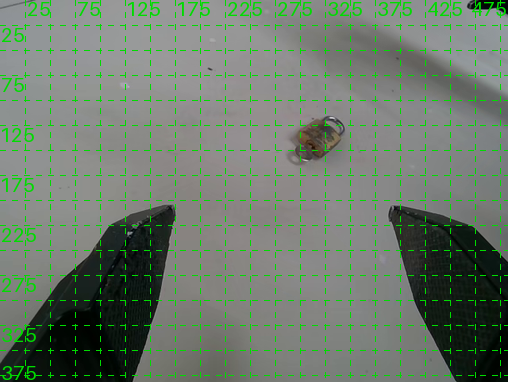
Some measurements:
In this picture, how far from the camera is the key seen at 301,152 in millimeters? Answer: approx. 206 millimeters
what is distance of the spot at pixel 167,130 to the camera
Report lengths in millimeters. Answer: approx. 187 millimeters
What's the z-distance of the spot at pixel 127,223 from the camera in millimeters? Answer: approx. 76 millimeters
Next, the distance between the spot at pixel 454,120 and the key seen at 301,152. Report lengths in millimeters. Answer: approx. 177 millimeters
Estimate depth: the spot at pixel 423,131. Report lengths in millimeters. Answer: approx. 259 millimeters
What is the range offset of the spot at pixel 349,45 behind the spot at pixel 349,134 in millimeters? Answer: approx. 86 millimeters
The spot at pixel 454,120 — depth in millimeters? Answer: approx. 285 millimeters
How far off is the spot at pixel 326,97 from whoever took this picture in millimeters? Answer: approx. 250 millimeters
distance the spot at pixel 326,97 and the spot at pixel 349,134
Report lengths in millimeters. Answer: approx. 40 millimeters
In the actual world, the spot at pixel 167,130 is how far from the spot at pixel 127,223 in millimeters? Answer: approx. 121 millimeters
